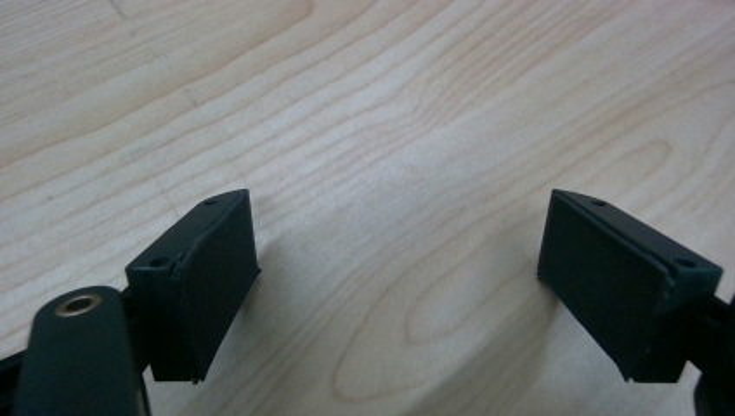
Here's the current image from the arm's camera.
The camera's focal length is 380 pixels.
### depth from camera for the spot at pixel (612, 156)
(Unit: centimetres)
12

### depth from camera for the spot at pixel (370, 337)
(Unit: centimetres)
9

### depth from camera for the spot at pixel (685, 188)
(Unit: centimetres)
11

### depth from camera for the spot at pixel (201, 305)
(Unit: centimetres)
7

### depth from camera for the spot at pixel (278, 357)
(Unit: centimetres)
9

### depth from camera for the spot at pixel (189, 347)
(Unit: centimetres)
6

